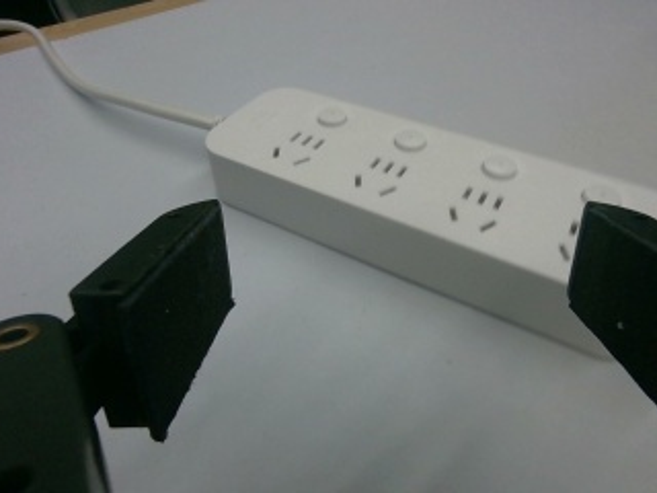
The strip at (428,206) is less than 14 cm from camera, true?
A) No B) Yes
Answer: A
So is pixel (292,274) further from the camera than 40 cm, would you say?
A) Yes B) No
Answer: B
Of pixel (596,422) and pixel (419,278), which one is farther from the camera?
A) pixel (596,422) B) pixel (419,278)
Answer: B
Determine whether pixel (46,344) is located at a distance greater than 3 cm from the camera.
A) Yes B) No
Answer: A
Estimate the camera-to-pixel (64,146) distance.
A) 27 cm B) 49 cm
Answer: A
